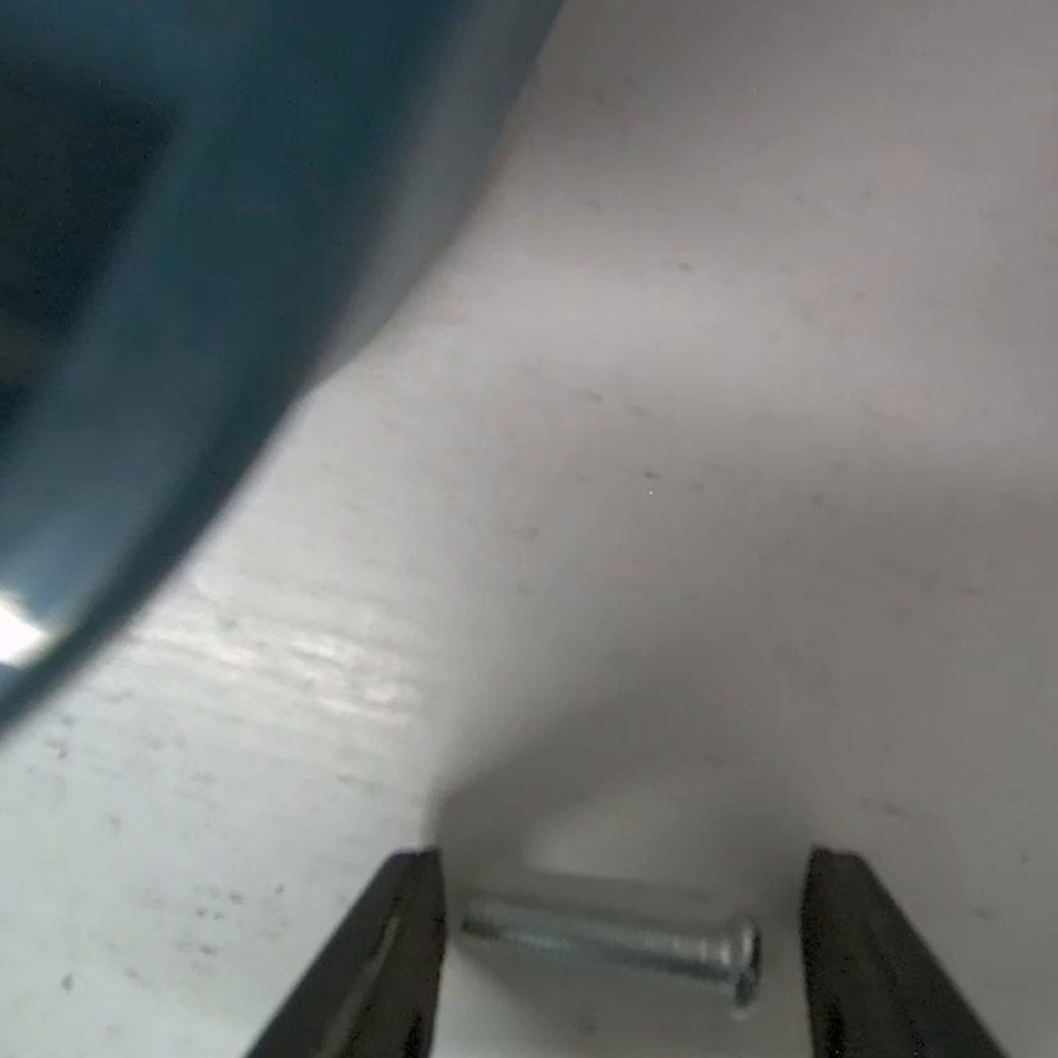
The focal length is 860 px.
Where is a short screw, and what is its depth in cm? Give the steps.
Pixel: (563, 924)
Edge pixels: (471, 894), (760, 967)
Size in pixels = √((760 − 471)² + (967 − 894)²) = 298 px
Physical size ≈ 3.5 cm
Distance from the camera = focal length × physical size ÷ size in pixels = 860 × 3.5 ÷ 298 = 10.1 cm
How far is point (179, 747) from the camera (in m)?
0.100
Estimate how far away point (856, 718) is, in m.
0.097
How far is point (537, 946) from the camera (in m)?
0.101
